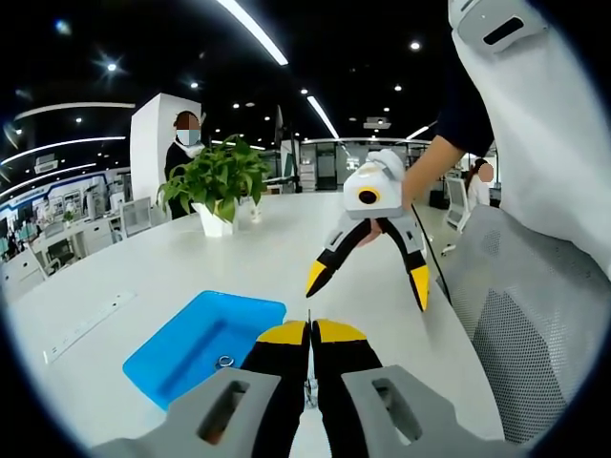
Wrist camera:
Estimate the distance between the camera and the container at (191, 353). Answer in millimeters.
182
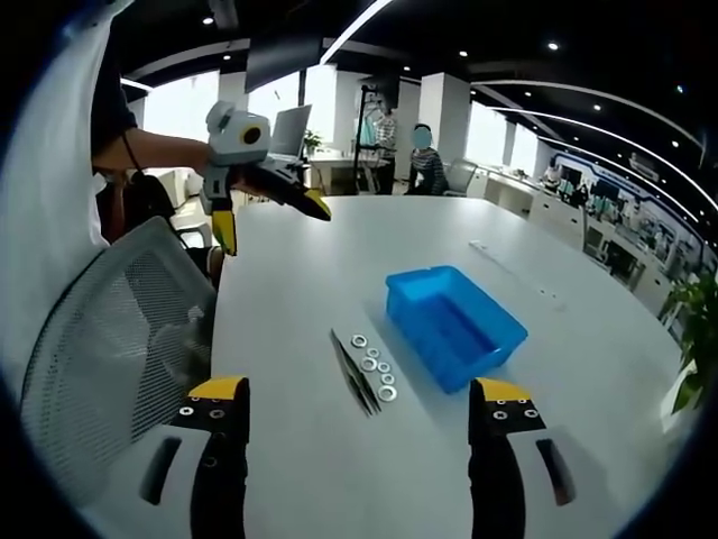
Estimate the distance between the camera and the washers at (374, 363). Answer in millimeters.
256
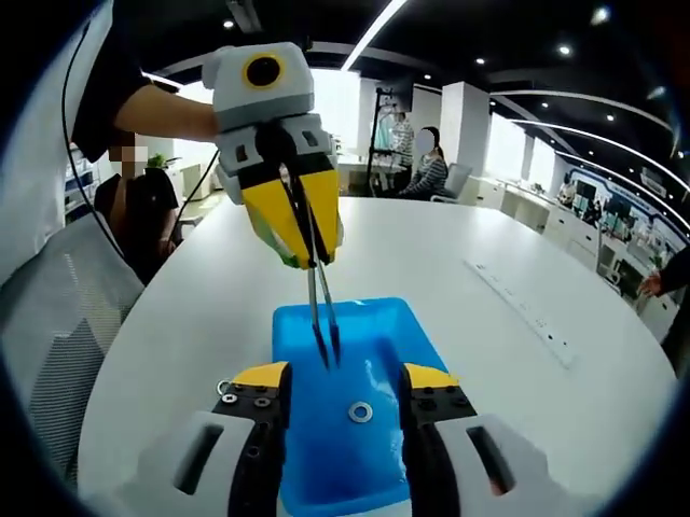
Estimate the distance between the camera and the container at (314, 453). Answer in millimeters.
123
